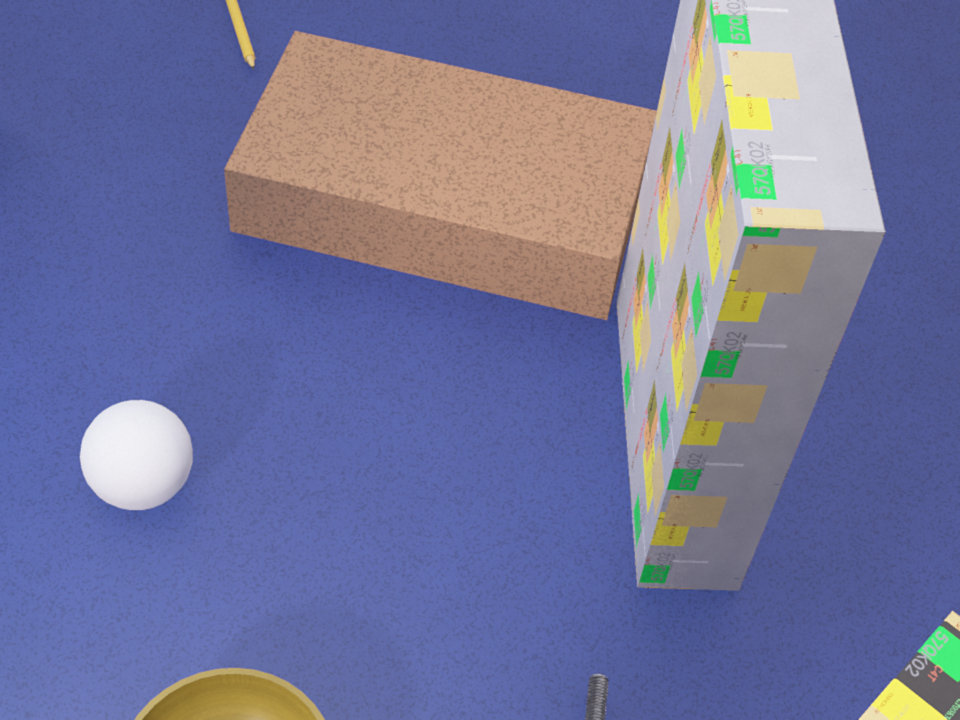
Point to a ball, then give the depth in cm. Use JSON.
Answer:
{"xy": [136, 455], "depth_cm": 75.3}

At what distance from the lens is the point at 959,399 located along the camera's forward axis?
2.865 feet

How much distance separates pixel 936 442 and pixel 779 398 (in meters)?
0.242

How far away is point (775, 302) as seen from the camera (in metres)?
0.600

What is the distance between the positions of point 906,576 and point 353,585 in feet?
0.957

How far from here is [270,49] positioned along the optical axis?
101.9 cm

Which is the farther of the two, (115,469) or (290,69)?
(290,69)

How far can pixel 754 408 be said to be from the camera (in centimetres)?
65.7

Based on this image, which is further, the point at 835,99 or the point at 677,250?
the point at 677,250

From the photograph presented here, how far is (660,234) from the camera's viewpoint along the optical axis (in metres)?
0.753

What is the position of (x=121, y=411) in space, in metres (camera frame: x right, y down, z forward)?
(-0.182, 0.026, 0.765)

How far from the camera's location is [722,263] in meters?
0.602

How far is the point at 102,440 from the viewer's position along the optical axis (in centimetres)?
75.7

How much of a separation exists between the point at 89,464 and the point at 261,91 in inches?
13.03

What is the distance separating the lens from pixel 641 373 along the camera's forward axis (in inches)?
31.37

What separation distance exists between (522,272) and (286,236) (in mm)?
146

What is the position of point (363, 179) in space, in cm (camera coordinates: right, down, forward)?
(-6.8, -10.5, 87.4)

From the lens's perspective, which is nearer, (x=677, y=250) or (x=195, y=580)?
(x=677, y=250)
